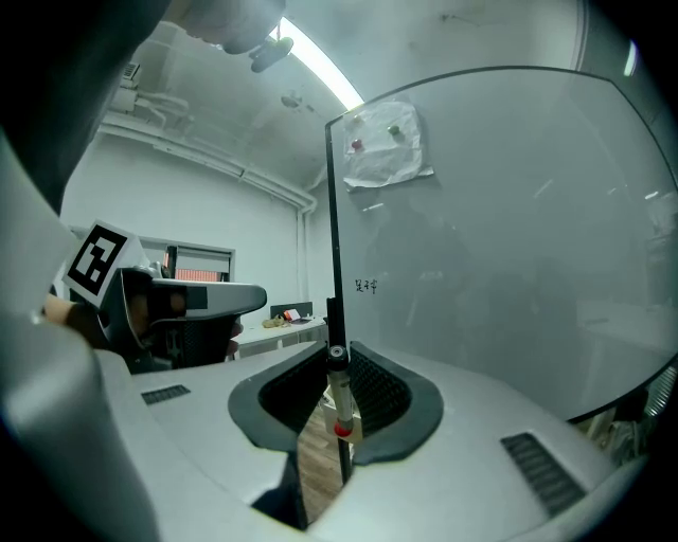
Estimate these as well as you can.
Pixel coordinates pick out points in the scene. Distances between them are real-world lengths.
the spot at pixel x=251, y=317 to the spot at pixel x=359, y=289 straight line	2.15 m.
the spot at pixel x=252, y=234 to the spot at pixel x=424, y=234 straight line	2.47 m.
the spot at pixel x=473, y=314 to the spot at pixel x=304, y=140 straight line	3.10 m.
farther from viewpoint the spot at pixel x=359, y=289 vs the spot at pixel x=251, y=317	The spot at pixel x=251, y=317.
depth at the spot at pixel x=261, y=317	2.08 m.
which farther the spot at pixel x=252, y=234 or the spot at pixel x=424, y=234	The spot at pixel x=252, y=234.
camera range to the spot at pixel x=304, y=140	2.24 m.
